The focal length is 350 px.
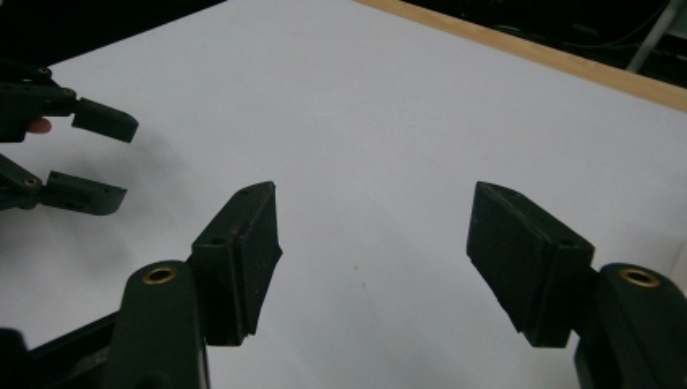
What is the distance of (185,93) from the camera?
370 mm

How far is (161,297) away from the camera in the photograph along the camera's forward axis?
0.061 metres

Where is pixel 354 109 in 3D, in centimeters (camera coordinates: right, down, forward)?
(1.1, -8.1, 33.8)

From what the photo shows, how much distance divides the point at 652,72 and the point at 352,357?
6.109ft

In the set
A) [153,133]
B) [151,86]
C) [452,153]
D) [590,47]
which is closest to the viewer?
[452,153]

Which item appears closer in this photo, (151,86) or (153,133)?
(153,133)

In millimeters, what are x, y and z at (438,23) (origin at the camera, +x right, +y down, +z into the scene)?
(132, -236, 485)

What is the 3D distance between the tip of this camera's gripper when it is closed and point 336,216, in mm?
148

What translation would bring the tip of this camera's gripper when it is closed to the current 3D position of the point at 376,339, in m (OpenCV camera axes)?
(0.011, 0.077, 0.089)

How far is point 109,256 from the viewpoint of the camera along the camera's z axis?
0.245 metres

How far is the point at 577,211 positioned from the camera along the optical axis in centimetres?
25.0

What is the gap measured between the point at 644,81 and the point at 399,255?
0.359 meters

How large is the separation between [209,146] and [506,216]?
28.3 centimetres

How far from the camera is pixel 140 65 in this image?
16.13 inches

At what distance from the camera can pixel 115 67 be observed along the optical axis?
0.408 m

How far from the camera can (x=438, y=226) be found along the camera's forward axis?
248mm

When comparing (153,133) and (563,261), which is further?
(153,133)

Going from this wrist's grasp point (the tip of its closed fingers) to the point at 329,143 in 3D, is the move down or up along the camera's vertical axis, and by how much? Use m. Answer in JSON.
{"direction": "up", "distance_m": 0.051}

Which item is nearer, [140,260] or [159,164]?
[140,260]

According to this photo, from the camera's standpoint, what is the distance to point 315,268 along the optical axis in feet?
0.765

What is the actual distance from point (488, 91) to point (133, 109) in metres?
0.356

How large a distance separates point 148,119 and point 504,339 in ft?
1.162

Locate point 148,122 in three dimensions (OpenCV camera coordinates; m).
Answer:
(-0.189, -0.070, 0.340)

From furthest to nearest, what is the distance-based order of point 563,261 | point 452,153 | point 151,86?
1. point 151,86
2. point 452,153
3. point 563,261

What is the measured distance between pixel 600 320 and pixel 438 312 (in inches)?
6.01

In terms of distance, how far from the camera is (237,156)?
0.304m

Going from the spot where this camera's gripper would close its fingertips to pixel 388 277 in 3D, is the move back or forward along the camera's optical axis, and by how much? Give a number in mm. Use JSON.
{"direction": "forward", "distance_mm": 113}
